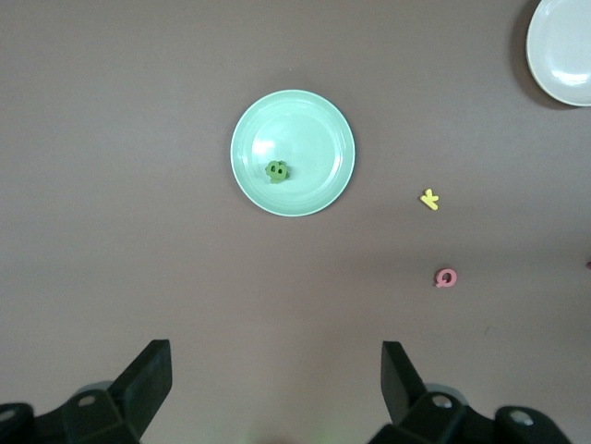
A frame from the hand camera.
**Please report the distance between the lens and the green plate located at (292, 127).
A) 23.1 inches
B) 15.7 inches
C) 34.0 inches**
A)

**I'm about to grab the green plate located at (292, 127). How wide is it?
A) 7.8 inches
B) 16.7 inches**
A)

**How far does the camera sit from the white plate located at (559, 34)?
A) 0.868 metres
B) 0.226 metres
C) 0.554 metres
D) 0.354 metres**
C)

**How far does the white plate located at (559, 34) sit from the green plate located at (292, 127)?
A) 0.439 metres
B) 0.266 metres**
A)

